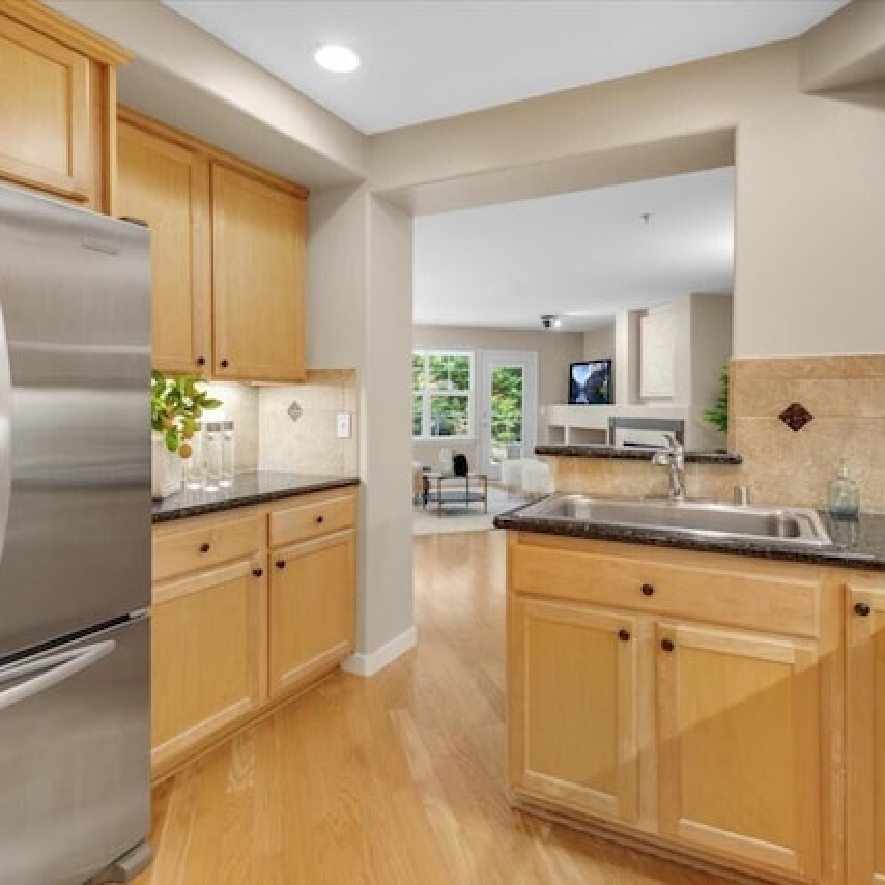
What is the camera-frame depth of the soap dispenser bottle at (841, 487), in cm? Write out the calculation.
Edge pixels: (843, 461), (843, 520)
True span across the view ≈ 17.7 cm
Apparent span = 520 − 461 = 59 px
Focal length ≈ 650 px
Depth = focal length × true span ÷ apparent span = 650 × 17.7 ÷ 59 = 195.0 cm
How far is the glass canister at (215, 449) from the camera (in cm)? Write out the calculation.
Edge pixels: (217, 418), (217, 489)
True span across the view ≈ 29.6 cm
Apparent span = 489 − 418 = 71 px
Depth = focal length × true span ÷ apparent span = 650 × 29.6 ÷ 71 = 271.0 cm
